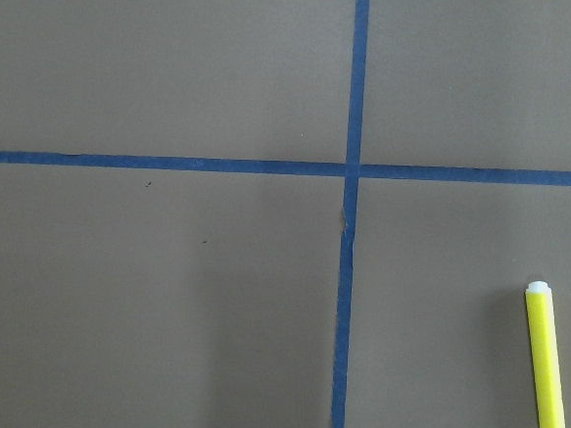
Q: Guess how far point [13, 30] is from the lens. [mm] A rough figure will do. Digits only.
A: 390
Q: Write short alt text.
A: A yellow, pen-like object with a pale tip on a grey surface marked with crossing blue lines.
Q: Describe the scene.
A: A plain grey surface is divided by two blue lines that cross, one running across and one running up and down. A bright yellow stick-like object with a whitish tip, possibly a marker, lies at the lower right and runs out of view at the bottom. There are a couple of small dark marks on the surface to the left.
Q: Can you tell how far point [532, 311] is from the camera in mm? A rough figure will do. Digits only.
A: 306
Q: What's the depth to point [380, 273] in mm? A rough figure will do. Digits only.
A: 331
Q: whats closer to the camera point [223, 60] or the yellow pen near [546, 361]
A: yellow pen near [546, 361]
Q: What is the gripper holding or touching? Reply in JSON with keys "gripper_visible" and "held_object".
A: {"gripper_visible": false, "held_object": null}
